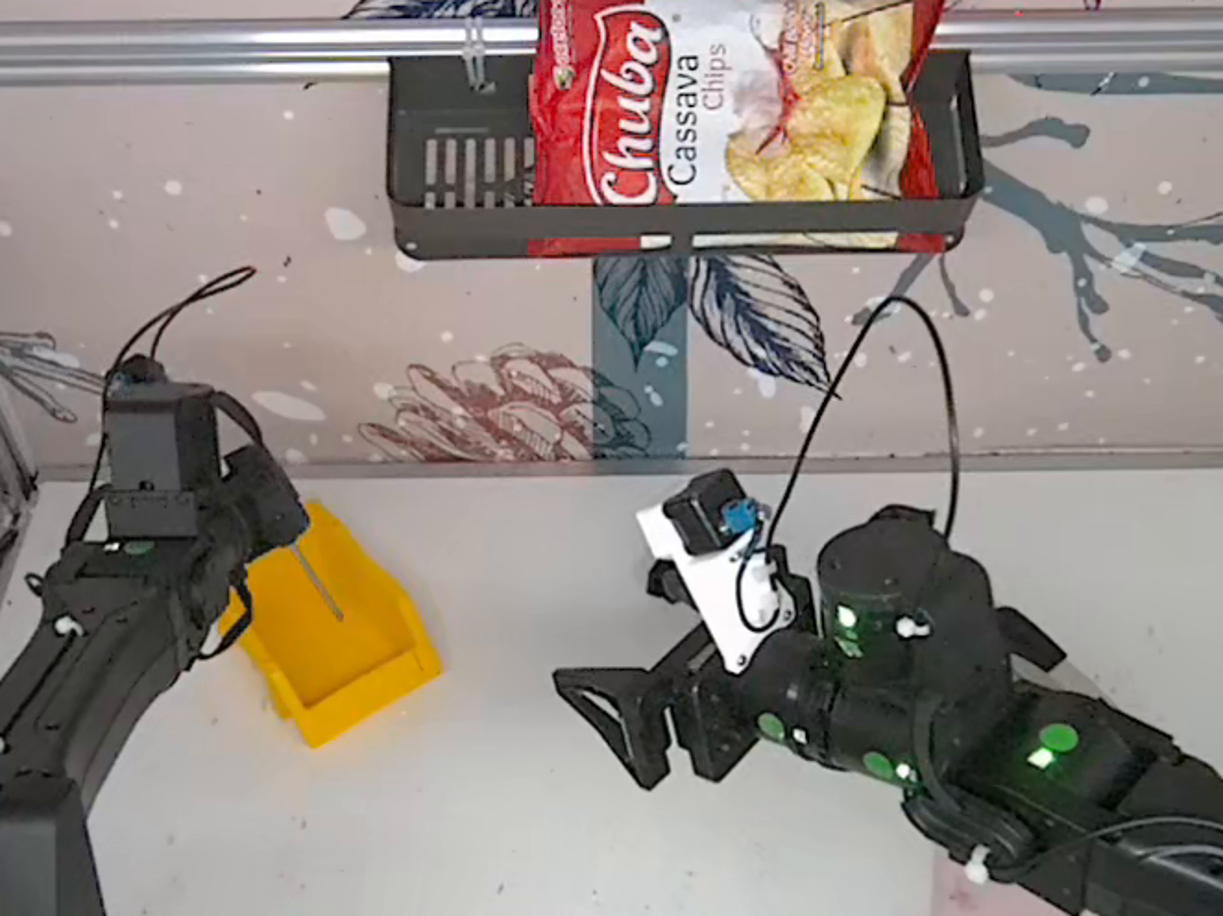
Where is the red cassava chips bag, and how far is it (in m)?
(717, 93), 0.887 m
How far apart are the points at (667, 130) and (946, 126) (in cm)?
20.4
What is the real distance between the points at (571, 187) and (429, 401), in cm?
36.0
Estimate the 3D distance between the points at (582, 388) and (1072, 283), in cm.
43.1
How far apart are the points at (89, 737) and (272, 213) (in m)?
0.538
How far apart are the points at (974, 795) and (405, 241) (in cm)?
57.7
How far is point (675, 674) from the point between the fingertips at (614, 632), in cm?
9.7
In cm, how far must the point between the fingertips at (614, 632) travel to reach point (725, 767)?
10.9
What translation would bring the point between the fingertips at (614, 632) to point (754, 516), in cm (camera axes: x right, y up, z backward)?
6.1, 5.8, 12.9
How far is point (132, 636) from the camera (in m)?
0.639
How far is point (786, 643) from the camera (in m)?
0.655
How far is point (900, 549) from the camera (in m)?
0.574
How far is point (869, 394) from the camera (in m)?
1.222
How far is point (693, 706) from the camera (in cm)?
64.0
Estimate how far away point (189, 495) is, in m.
0.742
